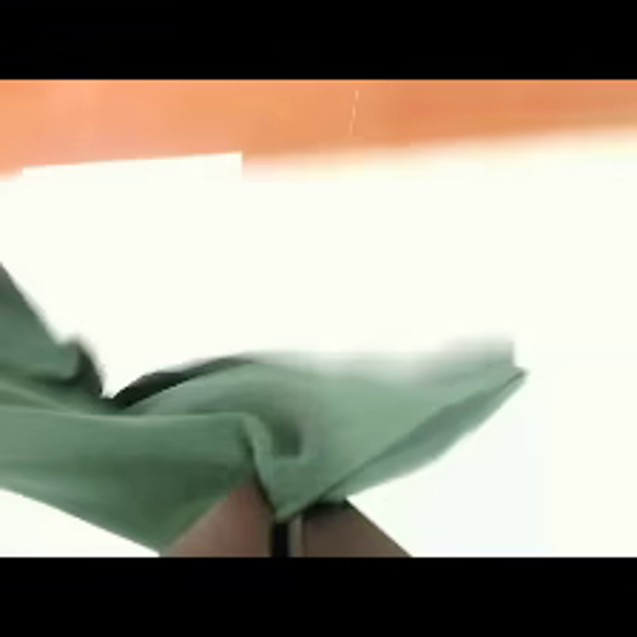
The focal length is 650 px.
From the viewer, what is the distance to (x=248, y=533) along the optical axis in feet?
0.467
